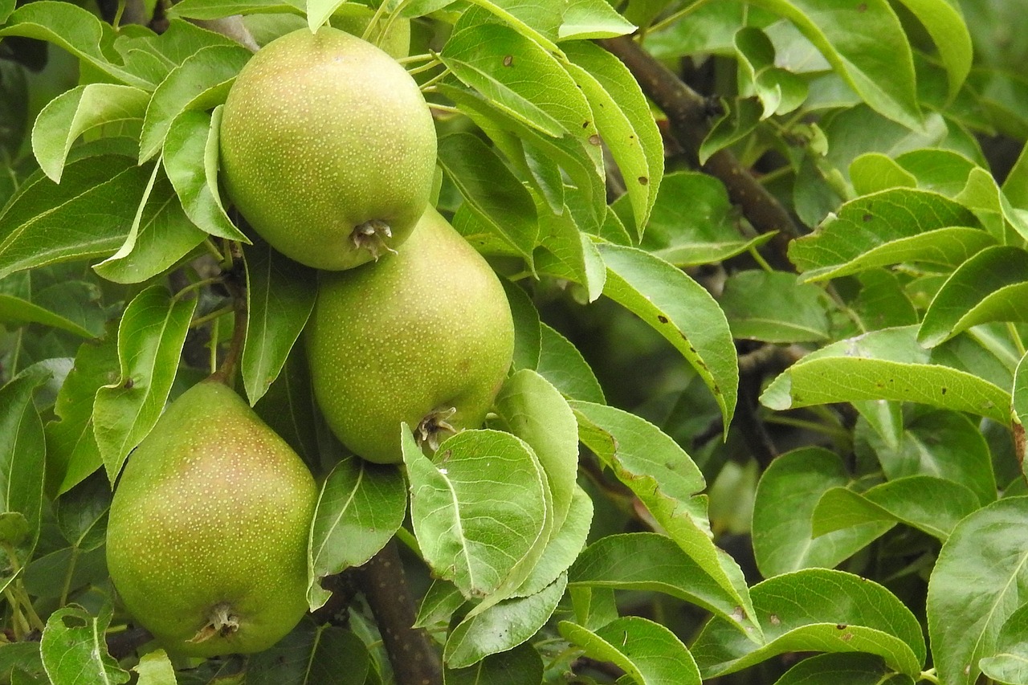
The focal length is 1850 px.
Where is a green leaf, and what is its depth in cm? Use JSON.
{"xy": [884, 377], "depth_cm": 64.4}
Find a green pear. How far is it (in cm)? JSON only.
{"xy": [212, 528], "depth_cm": 54.4}
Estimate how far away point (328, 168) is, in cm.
53.4
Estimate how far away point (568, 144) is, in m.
0.579
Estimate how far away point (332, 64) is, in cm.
54.2
